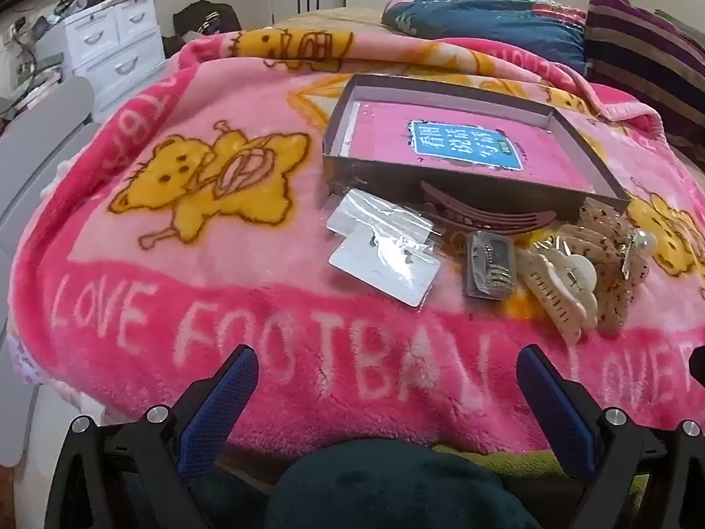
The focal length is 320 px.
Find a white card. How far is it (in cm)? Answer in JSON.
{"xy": [375, 258], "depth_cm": 20.7}
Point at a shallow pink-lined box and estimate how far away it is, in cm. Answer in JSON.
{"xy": [504, 154], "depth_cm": 33.4}
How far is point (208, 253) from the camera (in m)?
0.219
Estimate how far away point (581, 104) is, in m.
0.506
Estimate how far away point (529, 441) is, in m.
0.164
